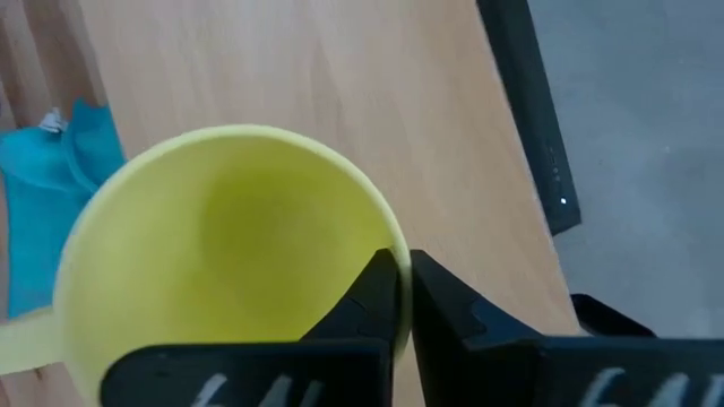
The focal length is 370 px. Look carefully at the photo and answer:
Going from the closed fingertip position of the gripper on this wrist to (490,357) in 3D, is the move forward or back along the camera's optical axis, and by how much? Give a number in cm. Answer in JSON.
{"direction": "back", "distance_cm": 6.0}

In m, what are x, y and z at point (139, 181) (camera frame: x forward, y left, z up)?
(0.097, 0.061, 0.006)

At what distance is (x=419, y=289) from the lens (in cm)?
8.3

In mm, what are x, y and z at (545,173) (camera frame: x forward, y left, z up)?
(629, -305, 52)

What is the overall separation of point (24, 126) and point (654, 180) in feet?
4.380

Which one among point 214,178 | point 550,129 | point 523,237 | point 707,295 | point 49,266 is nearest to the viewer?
point 214,178

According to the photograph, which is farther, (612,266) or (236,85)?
(612,266)

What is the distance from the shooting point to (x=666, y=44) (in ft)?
3.354

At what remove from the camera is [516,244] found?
0.581 feet

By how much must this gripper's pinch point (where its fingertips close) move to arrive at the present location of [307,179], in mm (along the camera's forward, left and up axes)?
(7, 30, 26)

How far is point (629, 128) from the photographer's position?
103.6 cm

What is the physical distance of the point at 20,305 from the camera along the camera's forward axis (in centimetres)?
35.5

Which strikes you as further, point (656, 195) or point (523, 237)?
point (656, 195)

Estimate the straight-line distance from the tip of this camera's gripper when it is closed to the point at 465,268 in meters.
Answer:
0.080

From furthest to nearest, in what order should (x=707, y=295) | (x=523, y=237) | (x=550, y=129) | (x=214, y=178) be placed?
(x=707, y=295) > (x=550, y=129) > (x=523, y=237) > (x=214, y=178)

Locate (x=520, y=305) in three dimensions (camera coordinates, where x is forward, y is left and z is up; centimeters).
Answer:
(17.7, -7.4, -5.0)

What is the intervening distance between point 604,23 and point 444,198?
1.186 metres

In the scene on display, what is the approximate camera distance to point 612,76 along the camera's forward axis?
3.406 feet

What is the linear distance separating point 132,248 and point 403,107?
0.420ft

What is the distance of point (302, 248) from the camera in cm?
13.5

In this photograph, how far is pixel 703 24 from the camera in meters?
1.012

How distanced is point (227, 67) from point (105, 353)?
0.142 m

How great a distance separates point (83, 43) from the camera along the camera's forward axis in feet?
1.138

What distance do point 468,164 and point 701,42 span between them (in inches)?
50.65

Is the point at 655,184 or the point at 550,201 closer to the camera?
the point at 550,201

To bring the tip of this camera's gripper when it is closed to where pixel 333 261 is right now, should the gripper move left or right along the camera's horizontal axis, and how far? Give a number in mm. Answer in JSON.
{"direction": "left", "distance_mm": 24}

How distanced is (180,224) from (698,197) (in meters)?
1.344
